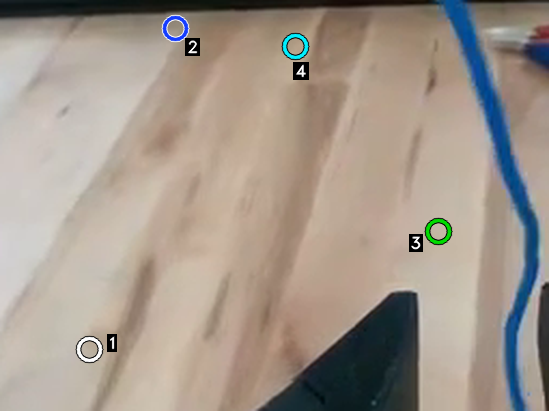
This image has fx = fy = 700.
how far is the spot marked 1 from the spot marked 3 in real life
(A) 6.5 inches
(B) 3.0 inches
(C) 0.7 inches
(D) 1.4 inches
(A)
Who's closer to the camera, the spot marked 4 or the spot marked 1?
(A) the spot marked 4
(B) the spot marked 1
(B)
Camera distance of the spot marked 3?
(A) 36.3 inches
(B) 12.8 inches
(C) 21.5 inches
(B)
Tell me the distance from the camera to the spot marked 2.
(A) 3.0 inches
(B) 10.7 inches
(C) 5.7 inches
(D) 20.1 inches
(D)
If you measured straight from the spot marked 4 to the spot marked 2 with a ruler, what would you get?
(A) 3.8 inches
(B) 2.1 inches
(A)
